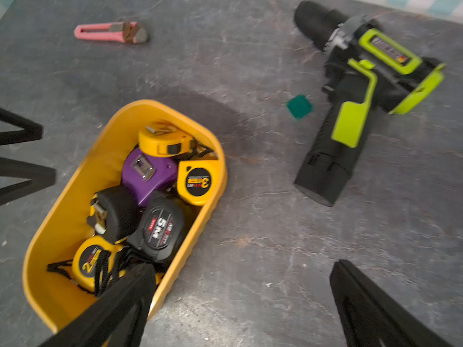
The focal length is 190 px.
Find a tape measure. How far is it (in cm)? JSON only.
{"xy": [164, 141], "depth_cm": 24.2}
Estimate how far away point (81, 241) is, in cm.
27.2
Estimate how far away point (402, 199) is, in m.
0.231
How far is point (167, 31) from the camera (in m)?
0.349
